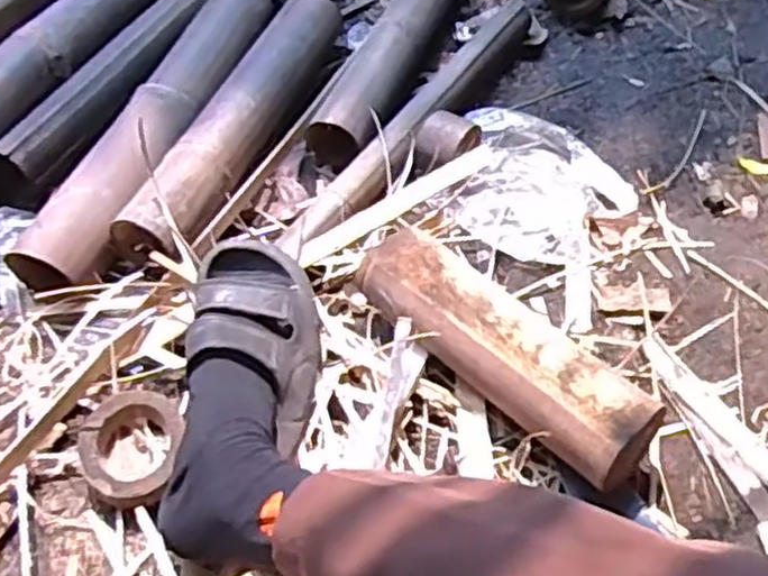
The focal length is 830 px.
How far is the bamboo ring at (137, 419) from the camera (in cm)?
69.8
